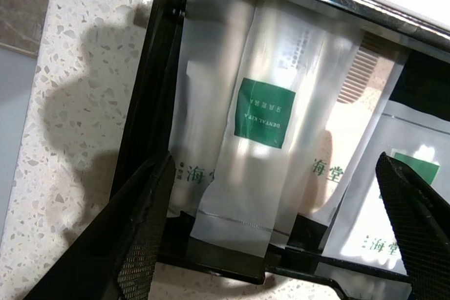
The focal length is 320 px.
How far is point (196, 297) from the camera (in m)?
0.210
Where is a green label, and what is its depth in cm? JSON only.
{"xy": [264, 99], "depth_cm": 15.4}
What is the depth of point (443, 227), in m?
0.094
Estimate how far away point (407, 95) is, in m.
0.177
